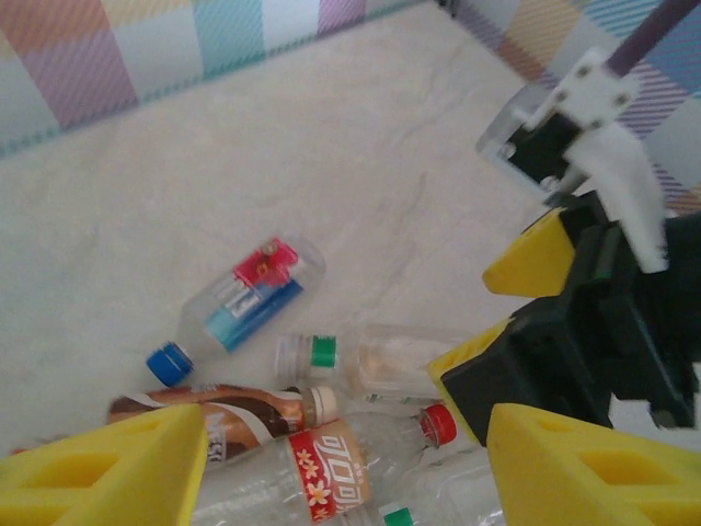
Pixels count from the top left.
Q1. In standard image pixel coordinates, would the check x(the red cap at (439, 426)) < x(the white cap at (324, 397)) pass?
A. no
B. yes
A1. A

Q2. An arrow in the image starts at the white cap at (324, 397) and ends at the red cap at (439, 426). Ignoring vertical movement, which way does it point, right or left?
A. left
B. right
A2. B

